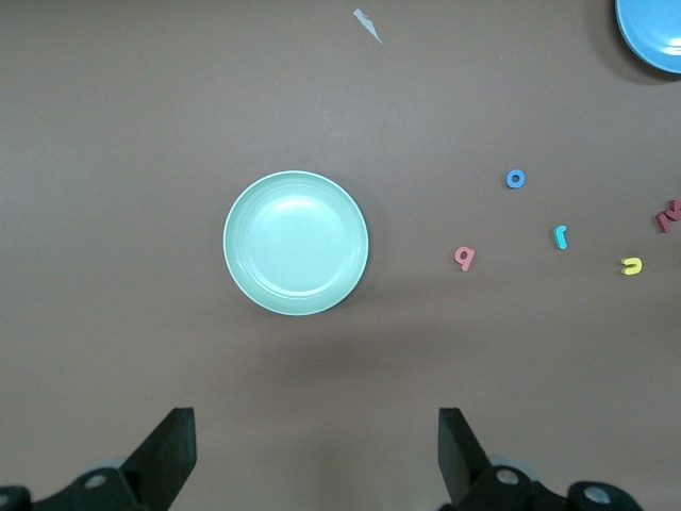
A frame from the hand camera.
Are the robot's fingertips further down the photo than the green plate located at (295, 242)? yes
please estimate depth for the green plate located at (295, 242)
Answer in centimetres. 58.1
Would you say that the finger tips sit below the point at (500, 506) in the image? no
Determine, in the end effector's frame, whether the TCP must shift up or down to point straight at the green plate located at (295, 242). up
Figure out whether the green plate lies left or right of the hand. left
